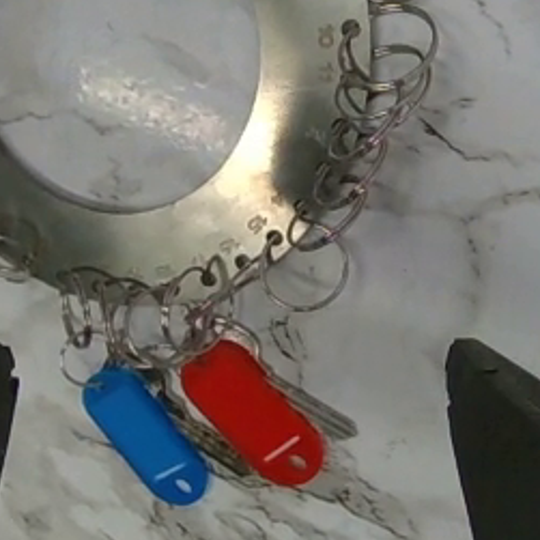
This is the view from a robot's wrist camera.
### Between the claim that the red key at (x=276, y=437) is further left than the blue key at (x=128, y=414) and the claim that the blue key at (x=128, y=414) is further left than the red key at (x=276, y=437), which is correct, the second claim or the first claim?
The second claim.

### In the camera image, is it false that the red key at (x=276, y=437) isn't on the blue key at (x=128, y=414)'s left?
No.

